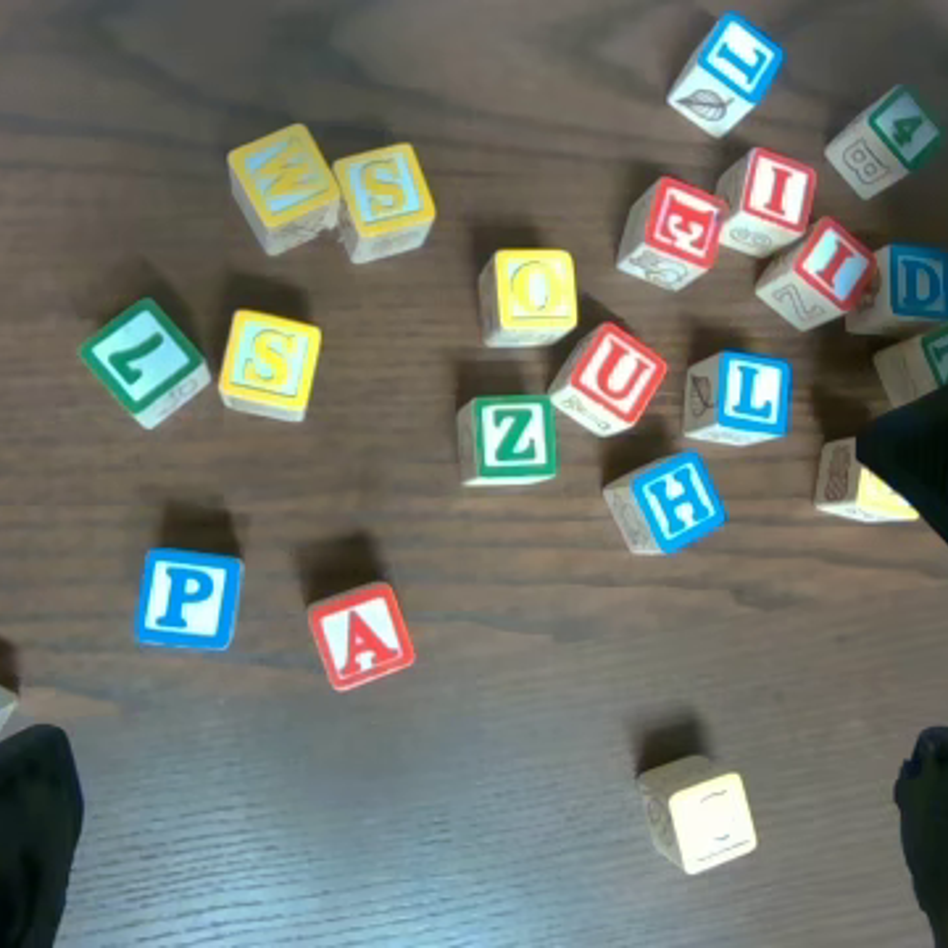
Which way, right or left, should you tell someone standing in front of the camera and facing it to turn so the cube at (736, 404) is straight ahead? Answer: left
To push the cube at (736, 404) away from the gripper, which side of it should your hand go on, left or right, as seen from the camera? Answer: left
